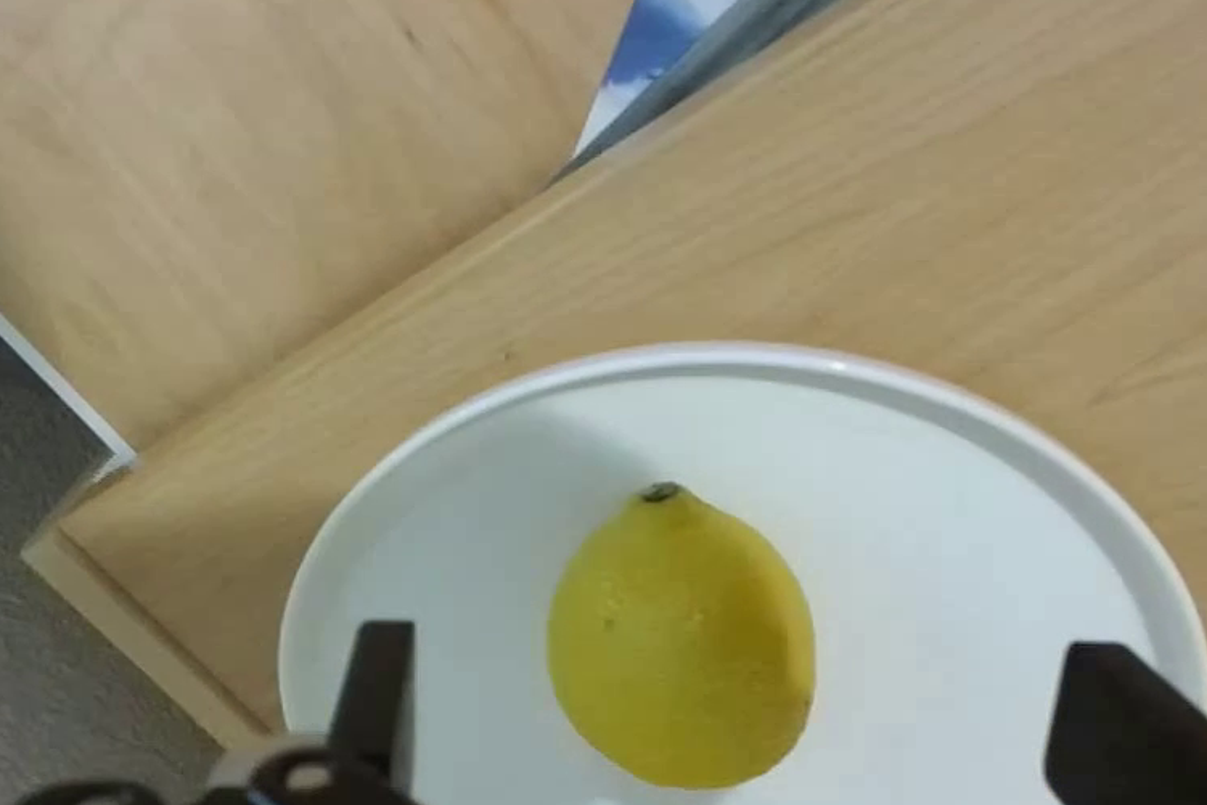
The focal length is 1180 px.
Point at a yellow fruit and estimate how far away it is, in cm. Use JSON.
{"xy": [679, 640], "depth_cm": 28.3}
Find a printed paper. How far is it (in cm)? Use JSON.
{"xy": [669, 34], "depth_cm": 28.6}
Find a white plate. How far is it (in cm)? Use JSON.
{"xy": [998, 577], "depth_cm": 30.9}
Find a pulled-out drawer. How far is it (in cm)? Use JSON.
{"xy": [227, 159], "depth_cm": 32.6}
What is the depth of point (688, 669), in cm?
28.4
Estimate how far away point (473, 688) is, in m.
0.365
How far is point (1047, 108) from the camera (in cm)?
24.9
